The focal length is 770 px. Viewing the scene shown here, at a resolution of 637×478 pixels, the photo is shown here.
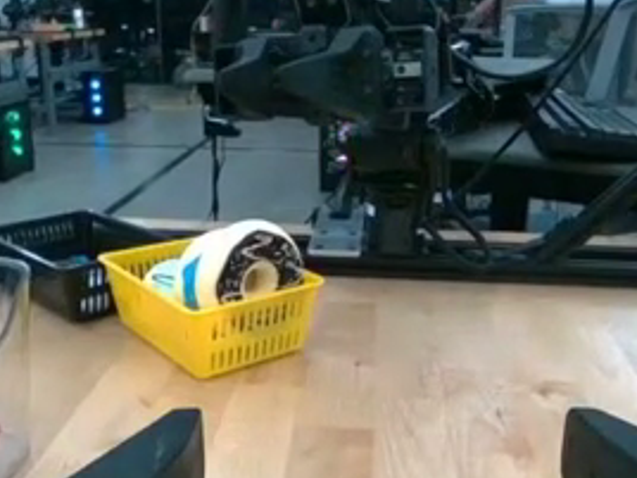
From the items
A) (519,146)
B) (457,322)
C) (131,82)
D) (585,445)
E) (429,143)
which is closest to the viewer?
(585,445)

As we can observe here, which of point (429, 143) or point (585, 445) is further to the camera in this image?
point (429, 143)

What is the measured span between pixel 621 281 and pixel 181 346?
42.5 centimetres

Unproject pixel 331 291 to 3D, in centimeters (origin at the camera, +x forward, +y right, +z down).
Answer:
(70.1, 1.1, 4.9)

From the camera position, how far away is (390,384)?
1.720 feet

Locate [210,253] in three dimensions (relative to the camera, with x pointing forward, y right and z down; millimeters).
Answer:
(524, -74, 11)

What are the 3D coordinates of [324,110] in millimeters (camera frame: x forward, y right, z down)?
(541, 4, -88)

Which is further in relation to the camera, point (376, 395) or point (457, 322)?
point (457, 322)

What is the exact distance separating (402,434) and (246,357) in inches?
5.25

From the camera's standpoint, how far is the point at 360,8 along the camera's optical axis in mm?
576

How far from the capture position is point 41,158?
18.014ft

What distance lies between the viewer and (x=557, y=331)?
0.62 meters

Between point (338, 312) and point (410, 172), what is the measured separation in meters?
0.15

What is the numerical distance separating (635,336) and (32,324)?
1.595 feet

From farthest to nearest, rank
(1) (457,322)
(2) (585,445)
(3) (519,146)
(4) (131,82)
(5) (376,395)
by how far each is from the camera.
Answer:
(4) (131,82) > (3) (519,146) > (1) (457,322) > (5) (376,395) > (2) (585,445)

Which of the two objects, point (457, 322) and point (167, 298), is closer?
point (167, 298)

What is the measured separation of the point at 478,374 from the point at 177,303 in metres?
0.22

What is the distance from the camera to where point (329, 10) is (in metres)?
0.58

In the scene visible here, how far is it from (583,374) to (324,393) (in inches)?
7.41

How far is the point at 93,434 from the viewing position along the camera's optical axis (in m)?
0.46

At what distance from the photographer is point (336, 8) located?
57.8 cm

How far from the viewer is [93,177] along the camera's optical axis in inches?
196.97

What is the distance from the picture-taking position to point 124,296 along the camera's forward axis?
23.23 inches
